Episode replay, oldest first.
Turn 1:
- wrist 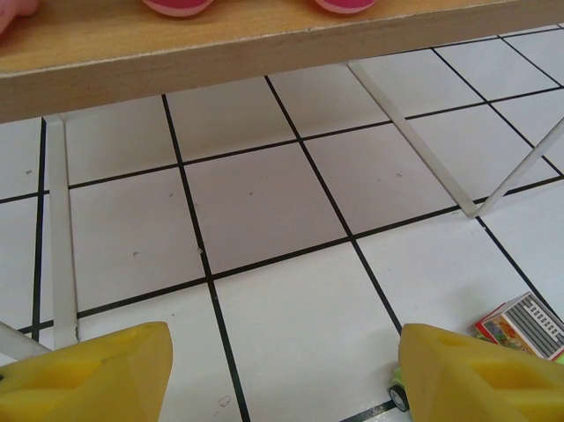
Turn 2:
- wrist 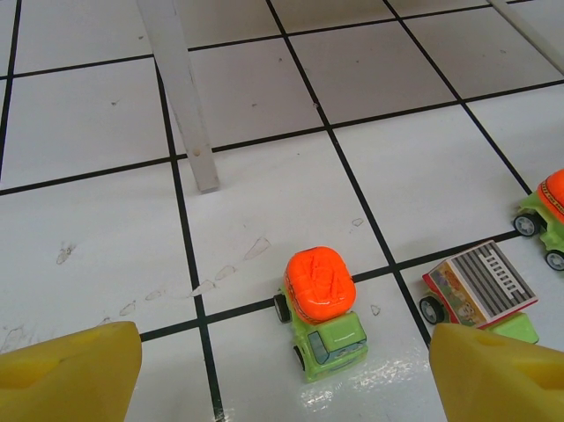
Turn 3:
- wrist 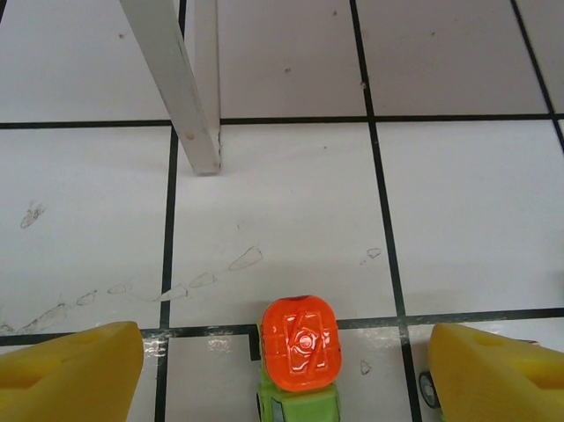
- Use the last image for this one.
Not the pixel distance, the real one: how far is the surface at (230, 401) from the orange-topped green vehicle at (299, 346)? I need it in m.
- 0.047 metres
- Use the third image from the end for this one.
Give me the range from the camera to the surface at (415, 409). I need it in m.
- 0.085 metres
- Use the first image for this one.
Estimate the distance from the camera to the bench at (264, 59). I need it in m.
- 0.089 metres
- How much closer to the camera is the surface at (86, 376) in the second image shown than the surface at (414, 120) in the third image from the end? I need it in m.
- 0.249 metres
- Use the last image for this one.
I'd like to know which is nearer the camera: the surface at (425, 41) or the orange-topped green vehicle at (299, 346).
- the orange-topped green vehicle at (299, 346)
